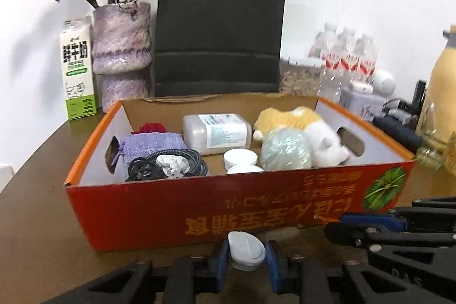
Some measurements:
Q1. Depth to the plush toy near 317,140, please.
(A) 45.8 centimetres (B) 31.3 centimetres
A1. B

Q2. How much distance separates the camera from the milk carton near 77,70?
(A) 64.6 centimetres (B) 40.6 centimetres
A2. B

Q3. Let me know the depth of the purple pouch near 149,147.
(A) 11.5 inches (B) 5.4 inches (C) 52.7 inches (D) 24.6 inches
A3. A

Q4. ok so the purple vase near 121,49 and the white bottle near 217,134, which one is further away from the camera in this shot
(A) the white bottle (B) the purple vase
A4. B

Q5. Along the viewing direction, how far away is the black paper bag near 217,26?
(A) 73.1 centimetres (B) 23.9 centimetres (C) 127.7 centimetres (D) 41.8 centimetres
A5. D

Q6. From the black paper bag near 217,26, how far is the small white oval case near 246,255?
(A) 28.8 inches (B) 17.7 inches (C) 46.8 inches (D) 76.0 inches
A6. B

